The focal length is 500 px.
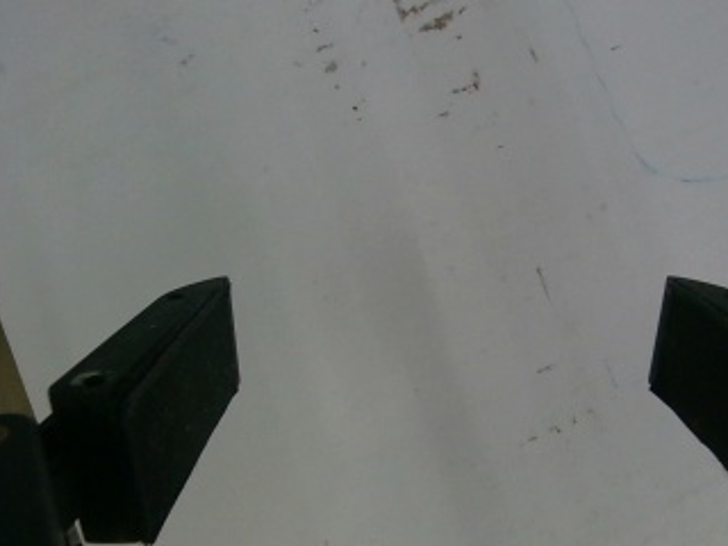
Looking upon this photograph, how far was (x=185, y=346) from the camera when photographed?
78 mm

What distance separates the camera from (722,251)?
21.6 cm

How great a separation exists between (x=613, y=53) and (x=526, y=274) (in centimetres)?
11.3

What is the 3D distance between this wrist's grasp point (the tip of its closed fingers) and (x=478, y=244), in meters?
0.119

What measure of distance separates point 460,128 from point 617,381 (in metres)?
0.136

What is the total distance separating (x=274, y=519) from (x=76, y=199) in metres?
0.172

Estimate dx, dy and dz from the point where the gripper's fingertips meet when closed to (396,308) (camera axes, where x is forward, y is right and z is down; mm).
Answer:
(112, -1, 10)

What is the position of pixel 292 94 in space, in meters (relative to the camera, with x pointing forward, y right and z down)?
(0.232, -0.033, -0.083)

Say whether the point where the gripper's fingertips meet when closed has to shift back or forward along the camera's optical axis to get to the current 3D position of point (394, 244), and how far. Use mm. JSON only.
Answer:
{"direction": "forward", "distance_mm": 114}

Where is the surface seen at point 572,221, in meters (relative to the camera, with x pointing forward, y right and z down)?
(0.221, 0.096, -0.024)

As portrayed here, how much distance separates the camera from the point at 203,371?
0.276 feet

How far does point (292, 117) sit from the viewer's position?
0.760ft

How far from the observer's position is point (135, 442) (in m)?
0.065

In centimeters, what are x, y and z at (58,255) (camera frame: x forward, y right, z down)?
(23.5, -13.9, -0.8)

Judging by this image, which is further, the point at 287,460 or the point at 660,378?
the point at 287,460

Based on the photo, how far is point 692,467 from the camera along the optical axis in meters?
0.212

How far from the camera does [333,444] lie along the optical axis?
22.2 cm

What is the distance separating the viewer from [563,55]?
226 mm

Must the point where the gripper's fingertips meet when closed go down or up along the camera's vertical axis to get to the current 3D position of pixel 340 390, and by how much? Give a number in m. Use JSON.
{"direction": "down", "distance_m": 0.046}

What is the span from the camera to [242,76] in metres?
0.234

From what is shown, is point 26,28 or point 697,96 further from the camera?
point 26,28

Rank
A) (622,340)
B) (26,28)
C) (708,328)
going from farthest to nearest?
1. (26,28)
2. (622,340)
3. (708,328)

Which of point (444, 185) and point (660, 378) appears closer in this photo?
point (660, 378)

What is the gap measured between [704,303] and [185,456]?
0.290 feet

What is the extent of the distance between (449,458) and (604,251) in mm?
117

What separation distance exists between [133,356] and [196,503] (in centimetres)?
18.4

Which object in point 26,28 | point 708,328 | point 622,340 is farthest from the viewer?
point 26,28
